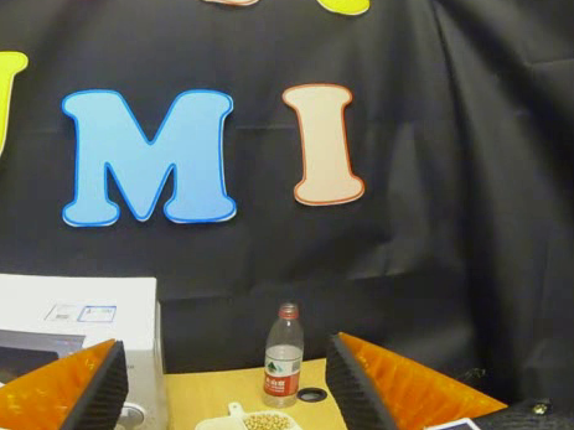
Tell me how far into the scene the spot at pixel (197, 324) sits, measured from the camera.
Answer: 75 cm.
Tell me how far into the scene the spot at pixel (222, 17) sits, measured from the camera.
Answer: 76 cm.
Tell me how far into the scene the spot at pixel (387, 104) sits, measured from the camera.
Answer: 88 cm.
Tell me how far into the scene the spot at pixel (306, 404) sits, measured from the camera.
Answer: 60 cm.
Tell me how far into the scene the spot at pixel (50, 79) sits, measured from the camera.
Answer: 63 cm.
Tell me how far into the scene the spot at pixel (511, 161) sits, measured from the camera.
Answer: 77 cm.
